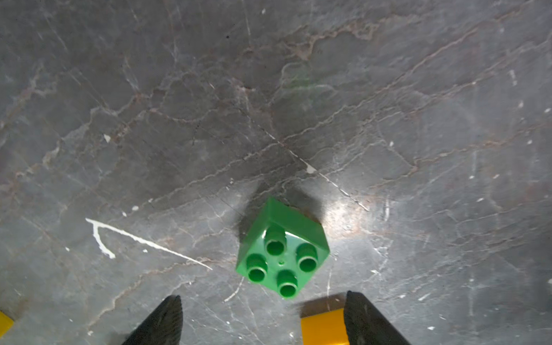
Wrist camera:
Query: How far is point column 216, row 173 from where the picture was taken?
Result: 0.109 metres
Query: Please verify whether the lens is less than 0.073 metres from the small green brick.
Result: No
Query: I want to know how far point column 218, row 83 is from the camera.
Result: 0.095 metres
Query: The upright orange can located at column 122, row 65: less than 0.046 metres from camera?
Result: The camera can't see the upright orange can from here.
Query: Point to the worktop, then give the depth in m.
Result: column 401, row 103, 0.100 metres
